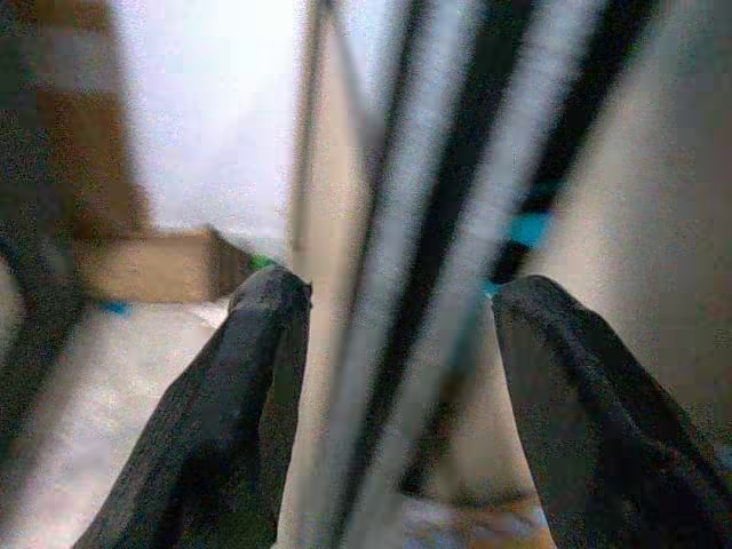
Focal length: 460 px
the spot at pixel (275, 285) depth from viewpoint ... 0.088 m.
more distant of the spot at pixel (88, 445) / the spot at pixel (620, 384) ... The spot at pixel (88, 445).
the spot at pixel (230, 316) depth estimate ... 0.078 m.
